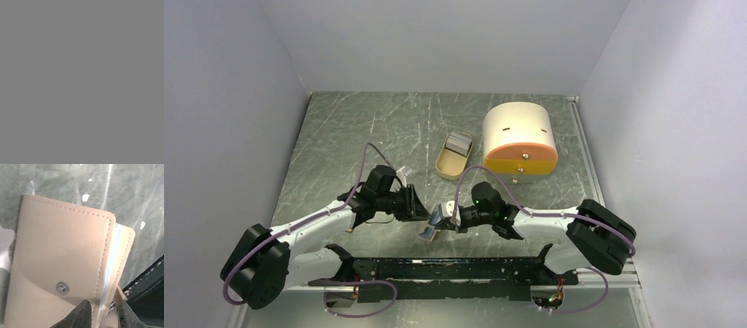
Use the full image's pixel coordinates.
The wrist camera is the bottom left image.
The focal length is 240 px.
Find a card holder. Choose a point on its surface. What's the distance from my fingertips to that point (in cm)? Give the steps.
Where the fingertips would meet: at (104, 303), depth ~ 14.9 cm
Card holder: at (57, 263), depth ~ 16.0 cm
Forward = object depth - fingertip depth = 16.0 - 14.9 = 1.1 cm
Right of the fingertips ~ -3.1 cm
Down from the fingertips ~ -2.5 cm
Total distance = sqrt(forward**2 + right**2 + down**2) = sqrt(1.1**2 + (-3.1)**2 + (-2.5)**2) = 4.1 cm
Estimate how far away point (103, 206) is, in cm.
23.2
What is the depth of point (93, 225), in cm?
14.6
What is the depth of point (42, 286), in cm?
16.6
